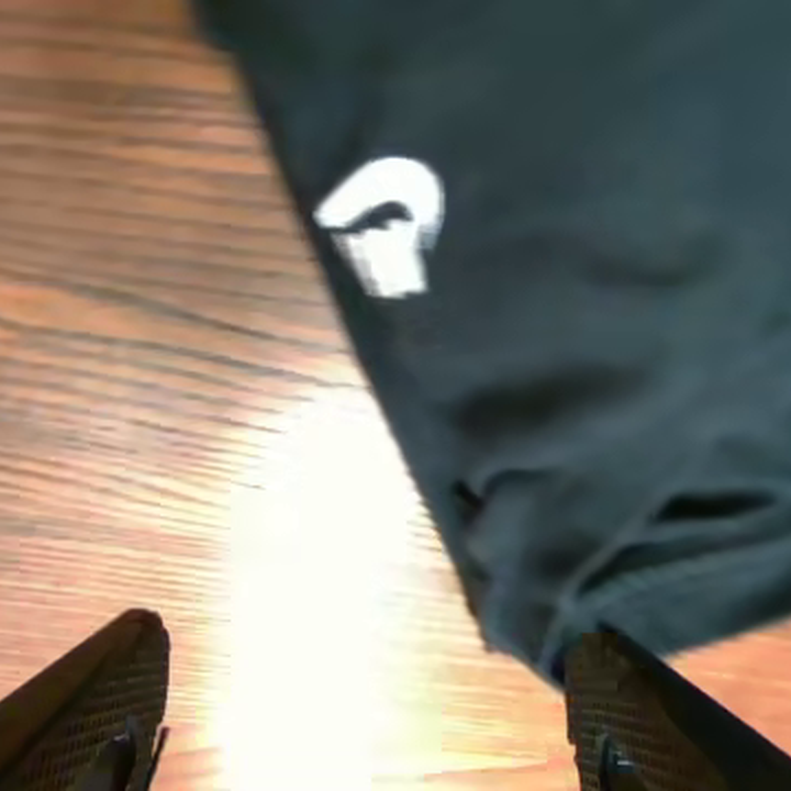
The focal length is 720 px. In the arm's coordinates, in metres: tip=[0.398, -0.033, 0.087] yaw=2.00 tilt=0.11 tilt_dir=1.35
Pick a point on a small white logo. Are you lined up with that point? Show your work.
Small white logo: pixel (394, 185)
Spot straight below the gripper: (338, 345)
Gap right in the image: about 0.013 m
Gap up in the image: about 0.039 m
Image right, in the arm's axes = (cos(yaw), sin(yaw)) = (cos(2.00), sin(2.00)) = (-0.416, 0.909)
Image up, in the arm's axes = (-sin(yaw), cos(yaw)) = (-0.909, -0.416)
Move = gap right * image right + gap up * image up = 0.013 * (-0.416, 0.909) + 0.039 * (-0.909, -0.416) = (-0.041, -0.004) m
Goal = tip + move = (0.398, -0.033) + (-0.041, -0.004) = (0.357, -0.037) m
Length of the move = sqrt((-0.041)^2 + (-0.004)^2) = 0.041 m
Lined up (within 0.02 m)? 0.041 >= 0.02, so no
